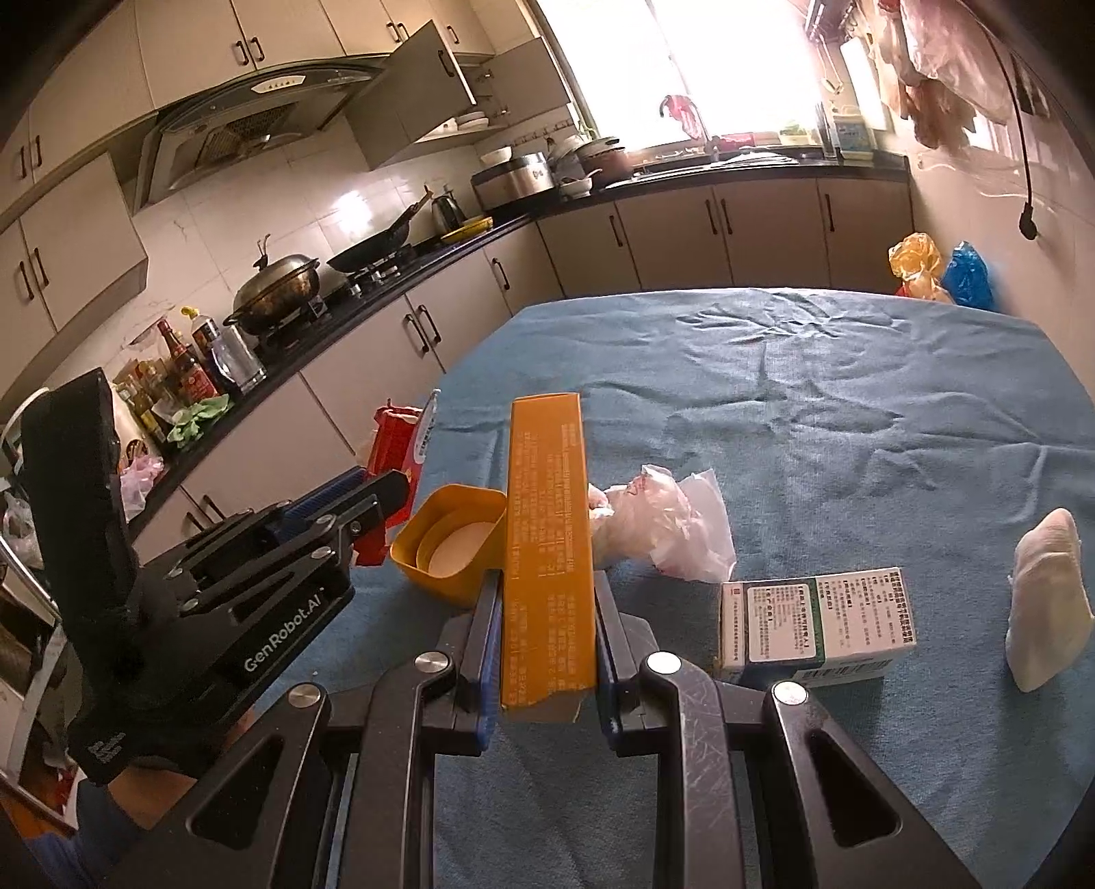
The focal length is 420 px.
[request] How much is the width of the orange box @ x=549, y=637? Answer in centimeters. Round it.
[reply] 2 cm
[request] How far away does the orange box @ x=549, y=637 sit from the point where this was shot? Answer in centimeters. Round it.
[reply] 9 cm
